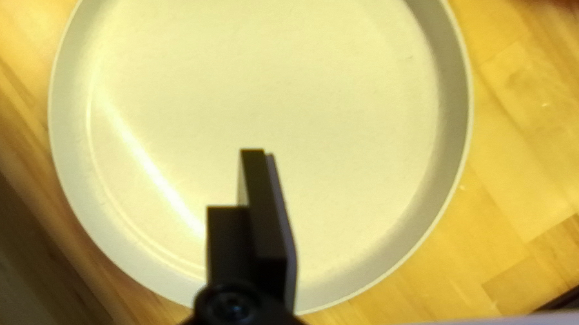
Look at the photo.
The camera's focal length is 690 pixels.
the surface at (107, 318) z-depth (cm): 45.2
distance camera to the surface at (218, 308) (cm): 10.1
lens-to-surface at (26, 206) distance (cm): 43.8
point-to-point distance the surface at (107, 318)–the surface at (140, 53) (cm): 18.0
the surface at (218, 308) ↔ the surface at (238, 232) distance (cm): 2.6
